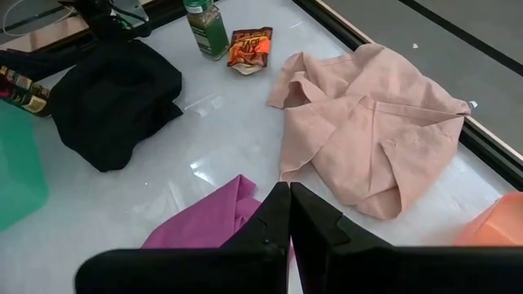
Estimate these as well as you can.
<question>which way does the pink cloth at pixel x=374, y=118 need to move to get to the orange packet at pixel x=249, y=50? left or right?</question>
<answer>Left</answer>
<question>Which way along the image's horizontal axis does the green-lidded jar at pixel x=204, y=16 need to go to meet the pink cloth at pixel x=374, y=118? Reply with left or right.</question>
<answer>Right</answer>
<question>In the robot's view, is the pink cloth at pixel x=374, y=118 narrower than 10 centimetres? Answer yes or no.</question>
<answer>No</answer>
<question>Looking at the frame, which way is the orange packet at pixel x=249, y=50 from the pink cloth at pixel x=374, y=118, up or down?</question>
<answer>Up</answer>
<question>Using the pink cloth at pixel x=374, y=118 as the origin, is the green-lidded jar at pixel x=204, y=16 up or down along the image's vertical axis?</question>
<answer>Up</answer>
